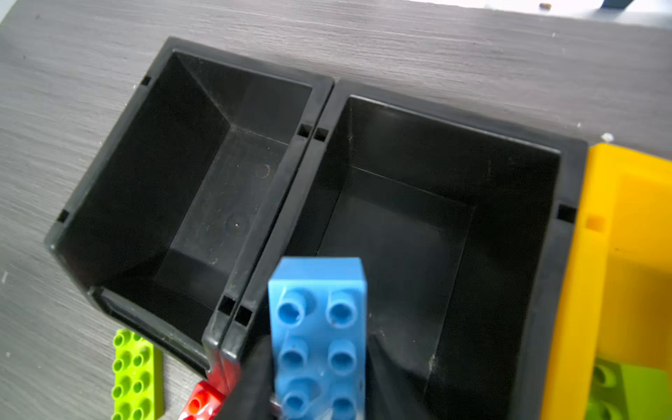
### Viewed in portrait after a clockwise quarter-turn, does the black bin at (450, 120) lie toward the bottom or top?
A) top B) bottom
B)

### Would turning the camera right swing it toward or away from the black bin at (450, 120)?
A) away from B) toward
B)

### If this photo were rotated 90 degrees counterclockwise, would the yellow bin at (599, 189) end up nearer the bottom or top?
A) bottom B) top
B)

